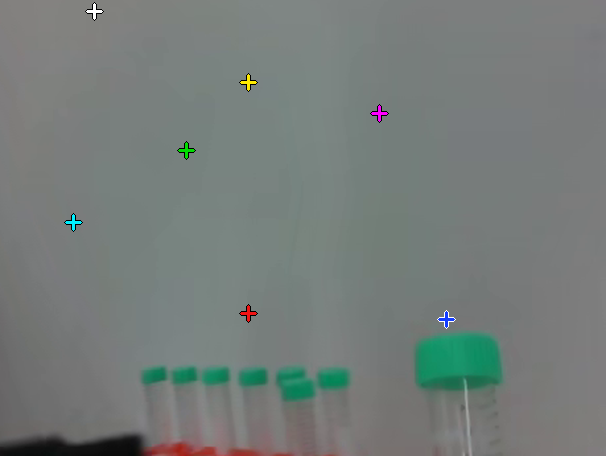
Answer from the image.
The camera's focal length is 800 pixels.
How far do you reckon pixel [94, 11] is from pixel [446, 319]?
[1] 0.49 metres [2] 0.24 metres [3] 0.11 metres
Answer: 1
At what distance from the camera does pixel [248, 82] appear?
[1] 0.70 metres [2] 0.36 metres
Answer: 1
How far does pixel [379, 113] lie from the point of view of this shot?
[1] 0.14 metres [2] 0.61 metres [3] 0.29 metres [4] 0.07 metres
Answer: 2
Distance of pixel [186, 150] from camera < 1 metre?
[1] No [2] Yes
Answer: 2
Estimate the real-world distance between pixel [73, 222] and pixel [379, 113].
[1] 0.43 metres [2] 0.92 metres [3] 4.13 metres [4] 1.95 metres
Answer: 1
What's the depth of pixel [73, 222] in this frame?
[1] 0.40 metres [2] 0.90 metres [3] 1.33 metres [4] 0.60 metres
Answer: 2
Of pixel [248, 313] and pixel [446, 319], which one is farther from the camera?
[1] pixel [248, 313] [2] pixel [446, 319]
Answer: 1
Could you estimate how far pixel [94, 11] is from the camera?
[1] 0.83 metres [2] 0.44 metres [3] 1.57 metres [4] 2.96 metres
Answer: 1
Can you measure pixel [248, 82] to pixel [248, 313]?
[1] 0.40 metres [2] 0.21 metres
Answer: 2
